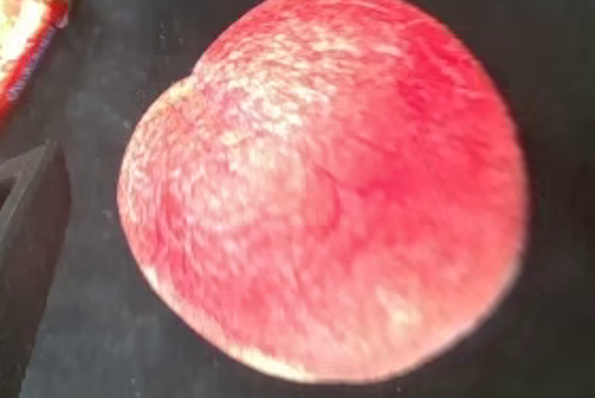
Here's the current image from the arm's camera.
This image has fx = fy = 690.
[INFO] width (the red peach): 0.061 meters.
